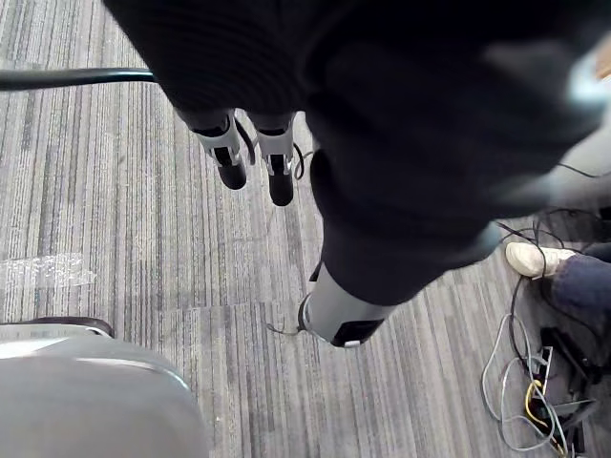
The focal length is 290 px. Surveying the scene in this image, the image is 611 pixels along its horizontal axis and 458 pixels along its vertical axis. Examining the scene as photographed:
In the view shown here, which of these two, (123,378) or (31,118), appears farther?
(31,118)

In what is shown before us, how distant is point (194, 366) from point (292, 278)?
0.277 meters

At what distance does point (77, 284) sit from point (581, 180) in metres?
1.575

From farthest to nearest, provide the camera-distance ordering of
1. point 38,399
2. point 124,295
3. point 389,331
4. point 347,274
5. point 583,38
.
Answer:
1. point 389,331
2. point 124,295
3. point 38,399
4. point 347,274
5. point 583,38

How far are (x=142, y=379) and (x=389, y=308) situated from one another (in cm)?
21.2

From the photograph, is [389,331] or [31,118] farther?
[389,331]

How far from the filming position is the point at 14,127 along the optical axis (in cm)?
52.7

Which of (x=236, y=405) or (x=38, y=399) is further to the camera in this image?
(x=236, y=405)

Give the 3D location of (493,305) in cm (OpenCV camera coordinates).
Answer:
(63.1, 22.8, 101.3)

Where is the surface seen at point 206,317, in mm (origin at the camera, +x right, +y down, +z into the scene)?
(-221, 158, 596)

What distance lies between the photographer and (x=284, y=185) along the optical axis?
193 mm

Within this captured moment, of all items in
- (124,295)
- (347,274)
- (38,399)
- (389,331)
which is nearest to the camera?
(347,274)

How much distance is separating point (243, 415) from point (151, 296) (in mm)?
303

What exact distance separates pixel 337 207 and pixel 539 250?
1.233 m

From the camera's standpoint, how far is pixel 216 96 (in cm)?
7.0

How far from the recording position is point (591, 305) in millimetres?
821

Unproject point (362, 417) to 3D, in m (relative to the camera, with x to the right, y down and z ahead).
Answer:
(0.120, 0.432, 0.707)

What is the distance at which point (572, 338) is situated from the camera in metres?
1.117

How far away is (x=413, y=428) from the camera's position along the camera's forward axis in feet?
2.502

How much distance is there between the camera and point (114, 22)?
649 millimetres

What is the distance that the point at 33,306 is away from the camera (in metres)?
0.475

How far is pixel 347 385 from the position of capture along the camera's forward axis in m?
0.709

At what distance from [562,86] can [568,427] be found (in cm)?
137.6
